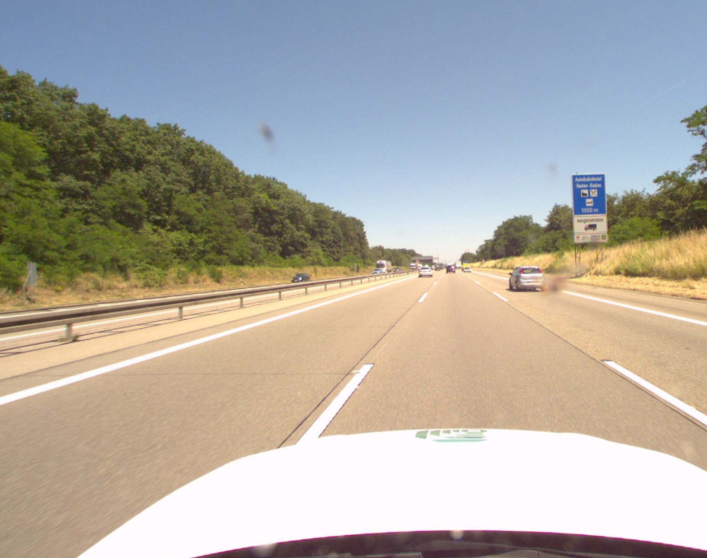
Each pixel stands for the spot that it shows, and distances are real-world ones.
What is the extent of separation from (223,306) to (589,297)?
51.8ft

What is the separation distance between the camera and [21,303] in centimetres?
3413

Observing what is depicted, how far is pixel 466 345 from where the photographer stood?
8.29 m

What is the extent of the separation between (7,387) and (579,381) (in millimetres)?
7581

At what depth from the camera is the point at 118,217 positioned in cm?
6535

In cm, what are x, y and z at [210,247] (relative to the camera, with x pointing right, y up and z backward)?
(-2067, 496, -7344)

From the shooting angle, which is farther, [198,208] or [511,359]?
[198,208]

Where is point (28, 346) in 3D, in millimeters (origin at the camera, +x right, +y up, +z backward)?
(-6591, -1376, -11028)

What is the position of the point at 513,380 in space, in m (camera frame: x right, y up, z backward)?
(2.13, -1.32, -5.55)

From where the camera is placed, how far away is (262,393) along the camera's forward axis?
5.71m

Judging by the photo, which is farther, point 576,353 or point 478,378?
point 576,353

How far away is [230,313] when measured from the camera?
16.7m

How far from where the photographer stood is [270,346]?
9.19 metres

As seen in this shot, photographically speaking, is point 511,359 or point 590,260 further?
point 590,260

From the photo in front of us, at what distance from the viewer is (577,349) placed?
283 inches

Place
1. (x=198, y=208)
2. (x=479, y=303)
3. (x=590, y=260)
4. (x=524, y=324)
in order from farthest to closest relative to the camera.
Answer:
(x=198, y=208)
(x=590, y=260)
(x=479, y=303)
(x=524, y=324)

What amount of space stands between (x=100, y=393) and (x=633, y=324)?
1060 centimetres

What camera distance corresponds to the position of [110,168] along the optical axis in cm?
6570

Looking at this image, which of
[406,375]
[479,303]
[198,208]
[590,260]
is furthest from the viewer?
[198,208]

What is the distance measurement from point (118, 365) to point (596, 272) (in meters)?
34.8

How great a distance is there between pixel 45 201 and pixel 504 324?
4988 centimetres

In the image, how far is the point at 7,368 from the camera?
8.41 m

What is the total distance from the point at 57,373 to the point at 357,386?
4.69 metres
